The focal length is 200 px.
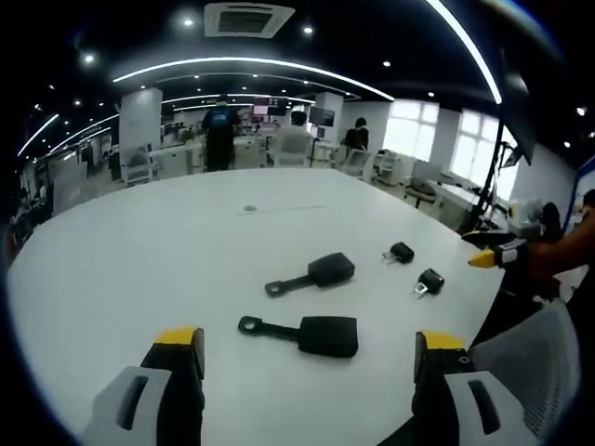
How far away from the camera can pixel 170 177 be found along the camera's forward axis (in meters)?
2.379

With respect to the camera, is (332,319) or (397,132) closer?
(332,319)

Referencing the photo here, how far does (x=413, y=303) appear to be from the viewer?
0.310 metres

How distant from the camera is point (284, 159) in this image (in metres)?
2.618

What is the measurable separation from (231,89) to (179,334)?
271.49 inches

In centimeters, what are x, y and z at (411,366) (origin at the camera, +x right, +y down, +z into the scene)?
(14.2, 17.2, 20.3)

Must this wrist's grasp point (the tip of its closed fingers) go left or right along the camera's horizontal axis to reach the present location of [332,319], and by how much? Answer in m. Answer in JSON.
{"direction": "right", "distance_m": 0.029}

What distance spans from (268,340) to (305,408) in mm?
102

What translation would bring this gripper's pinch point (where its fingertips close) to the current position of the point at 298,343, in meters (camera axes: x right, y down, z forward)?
(-0.014, 0.067, 0.105)

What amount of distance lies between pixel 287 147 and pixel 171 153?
179.7 centimetres

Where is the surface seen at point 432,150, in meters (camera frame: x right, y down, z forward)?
(3.256, -2.371, 3.970)

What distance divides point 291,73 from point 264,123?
2503mm

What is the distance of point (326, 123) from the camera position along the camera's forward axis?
3735 millimetres

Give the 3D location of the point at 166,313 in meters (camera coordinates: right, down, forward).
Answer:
(-0.212, 0.109, 0.228)

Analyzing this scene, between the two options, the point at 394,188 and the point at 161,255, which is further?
the point at 394,188

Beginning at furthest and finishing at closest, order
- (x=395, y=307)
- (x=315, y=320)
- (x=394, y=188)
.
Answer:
1. (x=394, y=188)
2. (x=395, y=307)
3. (x=315, y=320)

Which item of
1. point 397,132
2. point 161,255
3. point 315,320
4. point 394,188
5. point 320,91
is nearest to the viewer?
point 315,320

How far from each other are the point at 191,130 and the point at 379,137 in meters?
5.201

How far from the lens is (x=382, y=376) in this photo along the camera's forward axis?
0.193 metres

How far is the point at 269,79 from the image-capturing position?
4252mm

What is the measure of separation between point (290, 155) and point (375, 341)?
275.9cm

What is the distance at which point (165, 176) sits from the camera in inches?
91.63

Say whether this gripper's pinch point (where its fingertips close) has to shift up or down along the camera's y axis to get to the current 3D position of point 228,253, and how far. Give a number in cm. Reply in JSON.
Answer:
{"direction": "up", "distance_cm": 3.4}

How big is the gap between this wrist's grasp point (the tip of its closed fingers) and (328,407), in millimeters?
133

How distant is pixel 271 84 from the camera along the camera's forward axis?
4.645 m

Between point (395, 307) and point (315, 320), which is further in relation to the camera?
point (395, 307)

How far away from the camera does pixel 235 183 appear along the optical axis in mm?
791
